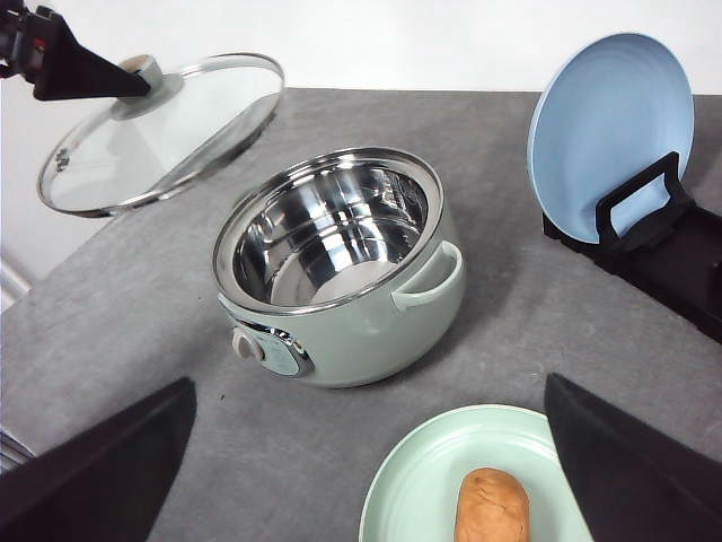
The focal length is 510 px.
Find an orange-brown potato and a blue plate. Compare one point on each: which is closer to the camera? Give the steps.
Orange-brown potato: at (492, 508), depth ≈ 34.8 cm
Blue plate: at (615, 110), depth ≈ 51.3 cm
Compare the depths: 34.8 < 51.3
Answer: orange-brown potato
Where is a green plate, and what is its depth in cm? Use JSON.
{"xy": [410, 505], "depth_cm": 41.4}
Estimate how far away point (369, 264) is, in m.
0.603
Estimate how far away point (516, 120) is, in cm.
75.9
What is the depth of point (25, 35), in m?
0.378
